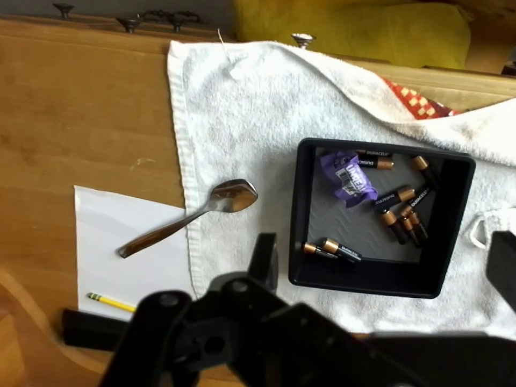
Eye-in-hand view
### I'm trying to tell which is farther from the camera, the spoon @ <234, 196> or the yellow pencil @ <97, 297>. Answer in a sentence.
I think the yellow pencil.

### Width across the black box @ <408, 277>, please. Roughly is fine. Tell me briefly.
Approximately 0.17 m.

### The crinkled purple packet @ <343, 172> and the black box @ <408, 277>: which one is nearer to the camera? Answer in a sentence.
The nearer one is the crinkled purple packet.

### The yellow pencil @ <97, 297> from the black-and-copper cylindrical battery @ <331, 246>, distance? Roughly is fine. Tell me briefly.
Somewhere around 0.33 m.

